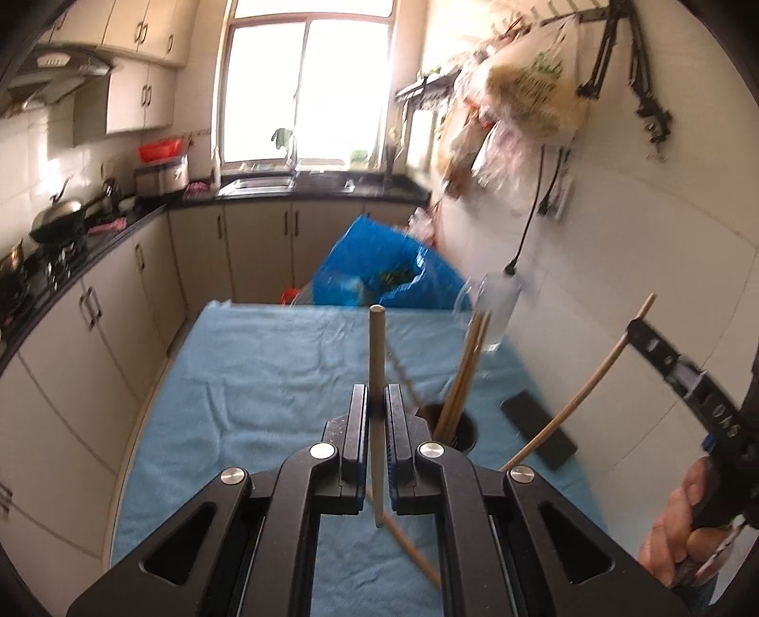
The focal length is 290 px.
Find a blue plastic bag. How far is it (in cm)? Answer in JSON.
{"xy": [349, 279], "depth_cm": 86.2}
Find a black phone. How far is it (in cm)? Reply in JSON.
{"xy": [522, 410], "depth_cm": 45.5}
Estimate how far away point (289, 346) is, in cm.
54.0
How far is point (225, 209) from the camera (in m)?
1.297
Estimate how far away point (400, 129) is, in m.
1.558
